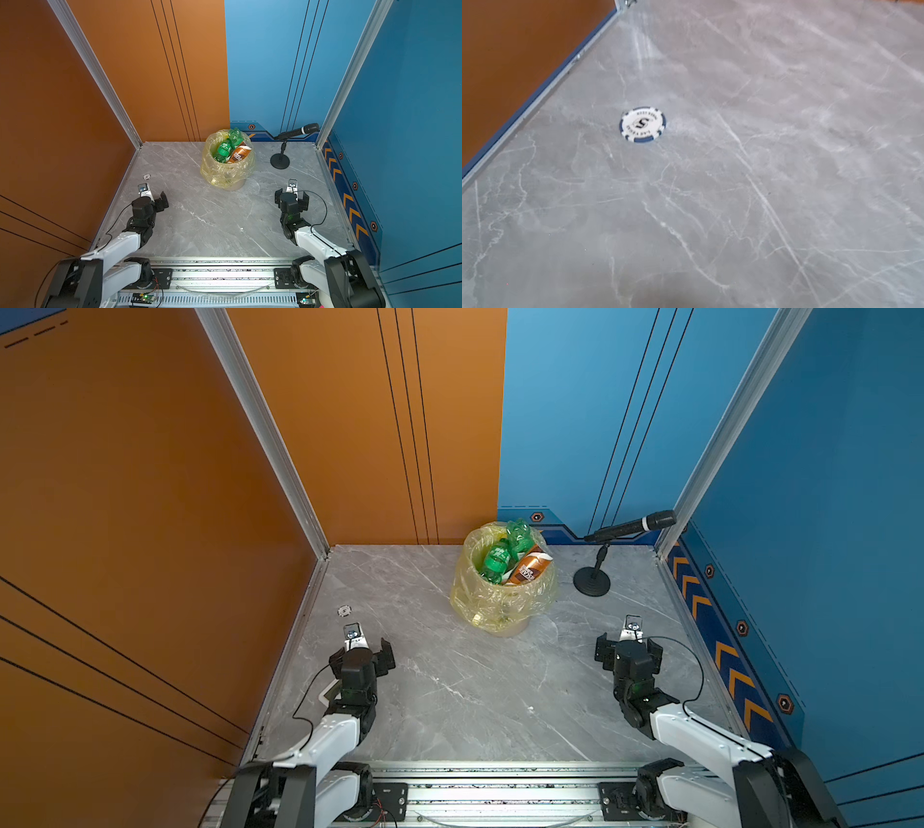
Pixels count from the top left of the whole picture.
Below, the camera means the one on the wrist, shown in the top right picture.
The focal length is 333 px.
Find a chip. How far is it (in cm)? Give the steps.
Pixel: (642, 124)
Edge pixels: (620, 124), (665, 124)
Size in the image = 665 - 620 = 45 px
Real size: about 3.9 cm
Distance from the camera = focal length * real size / size in the image = 333 * 3.9 / 45 = 28.9 cm
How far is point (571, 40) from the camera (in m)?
0.434
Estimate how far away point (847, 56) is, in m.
0.349
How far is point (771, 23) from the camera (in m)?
0.396
